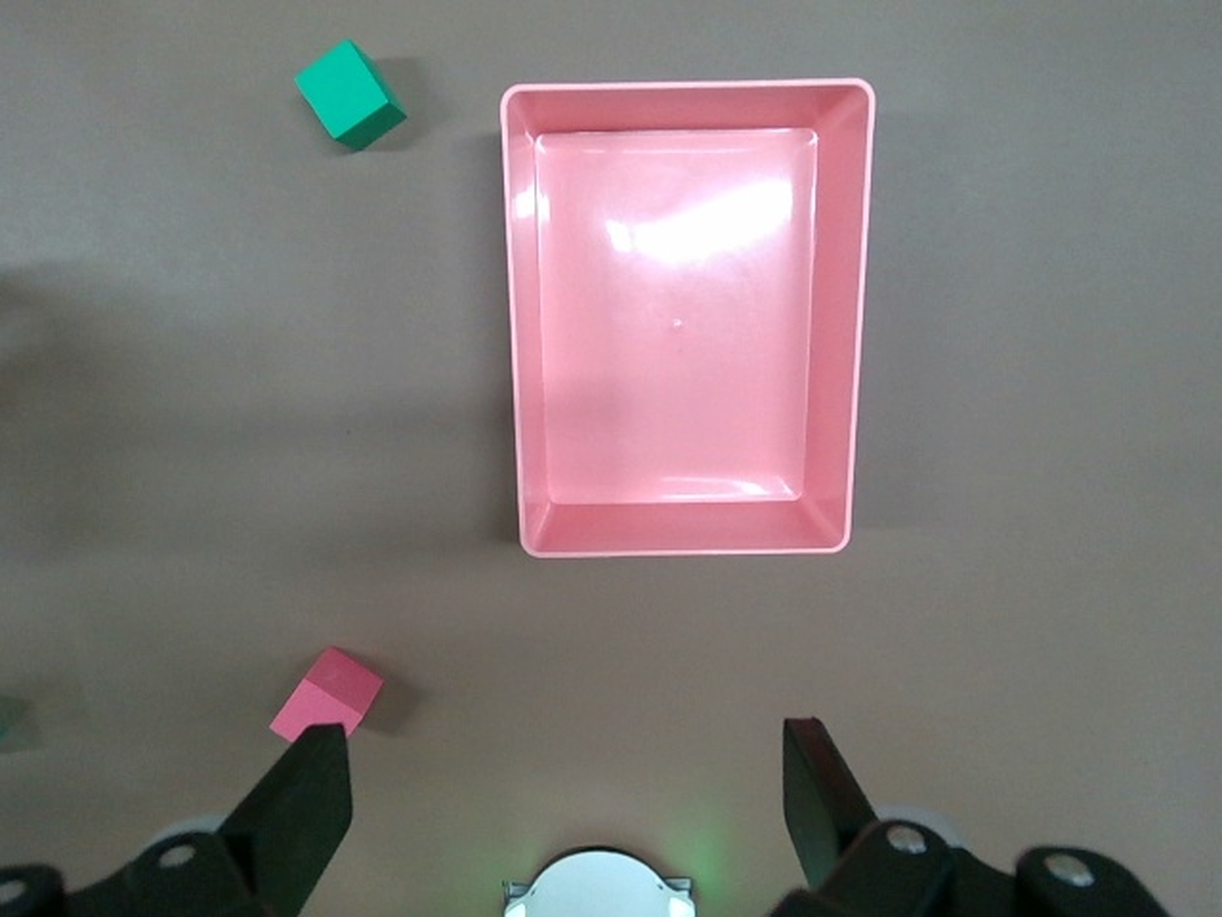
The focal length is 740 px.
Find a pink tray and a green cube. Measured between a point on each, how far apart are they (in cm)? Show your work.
Pink tray: pixel (684, 218), depth ≈ 58.1 cm
Green cube: pixel (346, 90), depth ≈ 51.7 cm
Offset in the image plane ≈ 25.4 cm
Depth offset = 58.1 − 51.7 = 6.4 cm
Straight-line distance = √(offset in the image plane² + depth offset²) = √(25.4² + 6.4²) = 26.2 cm
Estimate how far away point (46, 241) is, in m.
0.587
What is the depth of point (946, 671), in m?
0.674
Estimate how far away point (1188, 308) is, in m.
0.595
